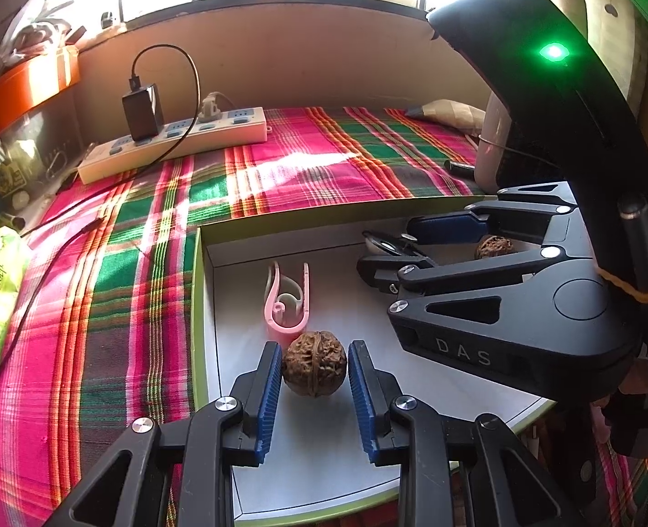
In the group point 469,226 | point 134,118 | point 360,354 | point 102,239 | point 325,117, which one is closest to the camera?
point 360,354

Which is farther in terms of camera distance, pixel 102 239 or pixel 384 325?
pixel 102 239

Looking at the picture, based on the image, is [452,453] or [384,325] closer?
[452,453]

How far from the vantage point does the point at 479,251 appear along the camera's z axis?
173 mm

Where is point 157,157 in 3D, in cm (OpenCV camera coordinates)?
(-19.3, -12.7, 27.2)

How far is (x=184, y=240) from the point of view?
0.186 m

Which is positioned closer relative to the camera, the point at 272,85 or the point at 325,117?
the point at 325,117

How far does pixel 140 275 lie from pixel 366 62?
50.3 cm

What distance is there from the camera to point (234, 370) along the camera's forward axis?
0.125 metres

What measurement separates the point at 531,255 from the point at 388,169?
21.1 centimetres

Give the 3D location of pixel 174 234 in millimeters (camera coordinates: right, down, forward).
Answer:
(-113, -23, 191)

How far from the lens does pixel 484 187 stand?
0.253m

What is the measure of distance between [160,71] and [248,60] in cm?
15.5

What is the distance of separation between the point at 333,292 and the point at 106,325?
0.146 metres

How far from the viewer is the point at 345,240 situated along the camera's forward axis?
18.2cm

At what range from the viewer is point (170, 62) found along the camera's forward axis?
13.18 inches

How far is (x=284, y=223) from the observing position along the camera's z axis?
0.523ft

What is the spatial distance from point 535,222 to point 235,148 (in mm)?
293

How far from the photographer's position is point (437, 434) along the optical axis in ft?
0.198

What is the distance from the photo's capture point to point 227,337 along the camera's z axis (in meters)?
0.137

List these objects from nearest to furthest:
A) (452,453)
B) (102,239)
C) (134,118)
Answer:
(452,453) < (102,239) < (134,118)

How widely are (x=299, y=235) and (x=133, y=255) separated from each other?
12.7 centimetres

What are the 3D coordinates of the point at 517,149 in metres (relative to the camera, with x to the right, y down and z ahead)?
(0.186, -0.112, 0.207)
